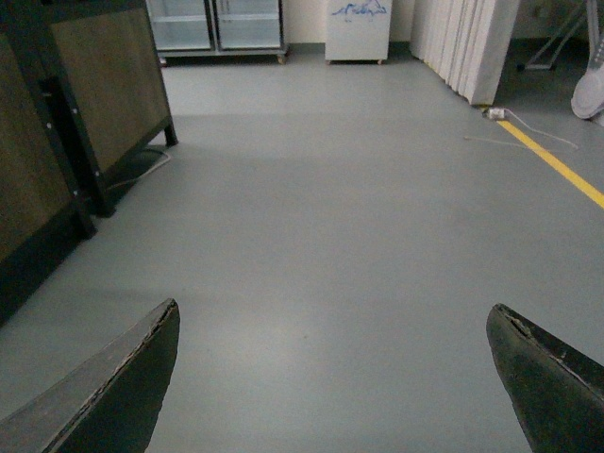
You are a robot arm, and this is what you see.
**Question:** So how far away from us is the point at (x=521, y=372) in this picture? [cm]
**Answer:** Roughly 8.5 centimeters.

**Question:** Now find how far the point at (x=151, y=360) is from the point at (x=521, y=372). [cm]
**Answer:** approx 8.3 centimeters

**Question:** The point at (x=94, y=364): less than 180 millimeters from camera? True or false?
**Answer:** True.

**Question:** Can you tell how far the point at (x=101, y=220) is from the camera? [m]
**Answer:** The depth is 1.210 meters.

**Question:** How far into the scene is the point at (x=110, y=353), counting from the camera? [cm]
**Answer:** I'd estimate 7.5 centimeters.

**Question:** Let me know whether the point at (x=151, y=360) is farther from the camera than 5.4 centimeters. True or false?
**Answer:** True.

